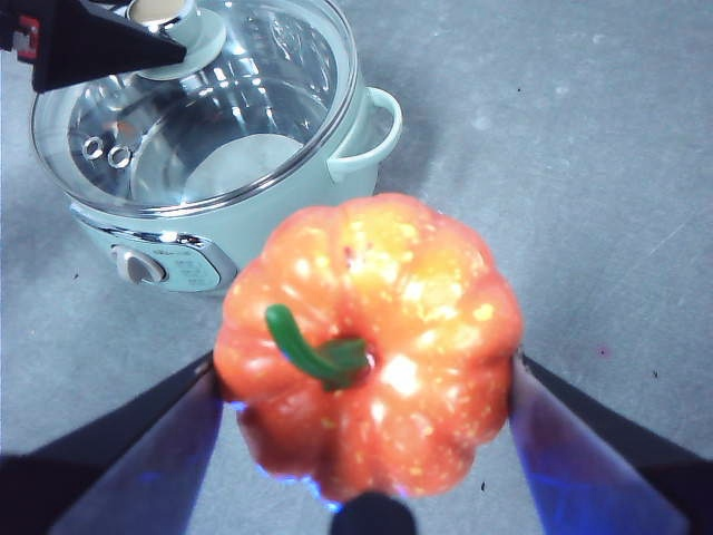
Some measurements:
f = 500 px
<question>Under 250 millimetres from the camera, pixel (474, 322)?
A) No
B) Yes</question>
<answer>B)</answer>
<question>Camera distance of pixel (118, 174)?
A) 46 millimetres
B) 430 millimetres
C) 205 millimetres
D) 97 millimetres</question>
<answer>B)</answer>
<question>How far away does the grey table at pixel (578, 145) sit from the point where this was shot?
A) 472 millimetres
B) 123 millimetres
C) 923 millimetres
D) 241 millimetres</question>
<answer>A)</answer>
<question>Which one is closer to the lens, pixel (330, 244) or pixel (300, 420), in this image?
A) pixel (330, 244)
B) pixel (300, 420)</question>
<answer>B)</answer>
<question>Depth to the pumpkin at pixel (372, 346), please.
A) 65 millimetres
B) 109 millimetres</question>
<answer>B)</answer>
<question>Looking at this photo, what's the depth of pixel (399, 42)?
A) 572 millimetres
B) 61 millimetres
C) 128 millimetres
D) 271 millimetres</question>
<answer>A)</answer>
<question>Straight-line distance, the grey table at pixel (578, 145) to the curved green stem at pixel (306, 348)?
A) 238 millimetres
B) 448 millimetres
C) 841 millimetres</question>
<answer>B)</answer>
